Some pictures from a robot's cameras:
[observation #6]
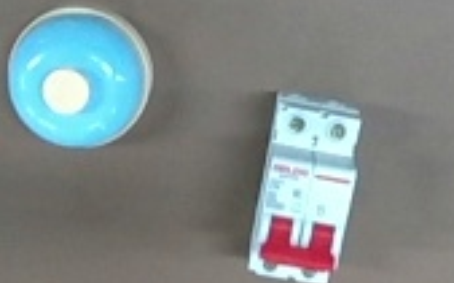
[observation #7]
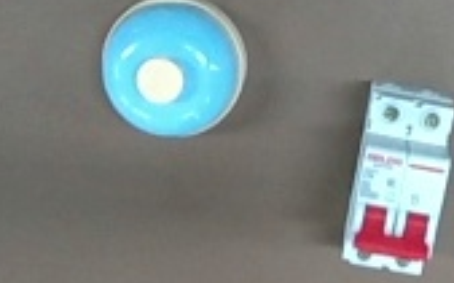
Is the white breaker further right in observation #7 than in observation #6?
yes
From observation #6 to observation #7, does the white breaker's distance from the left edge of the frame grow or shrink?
grow
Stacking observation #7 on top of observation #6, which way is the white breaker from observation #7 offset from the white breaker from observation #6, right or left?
right
